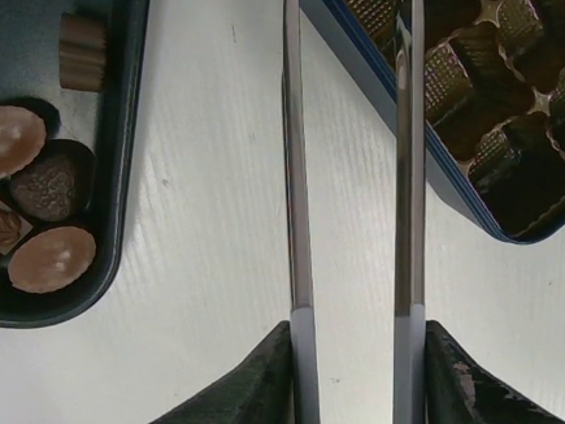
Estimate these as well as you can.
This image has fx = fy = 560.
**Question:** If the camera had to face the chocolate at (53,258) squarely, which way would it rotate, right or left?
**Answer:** Left

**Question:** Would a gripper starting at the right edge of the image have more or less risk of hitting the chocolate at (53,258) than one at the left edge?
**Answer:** Less

